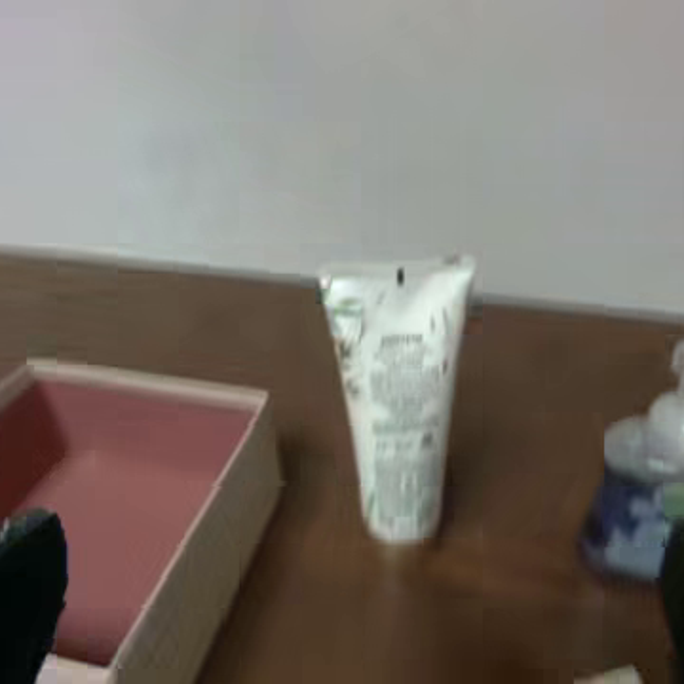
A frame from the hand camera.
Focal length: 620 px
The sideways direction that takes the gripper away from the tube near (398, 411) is left.
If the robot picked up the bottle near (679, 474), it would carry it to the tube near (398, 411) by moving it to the left in the frame.
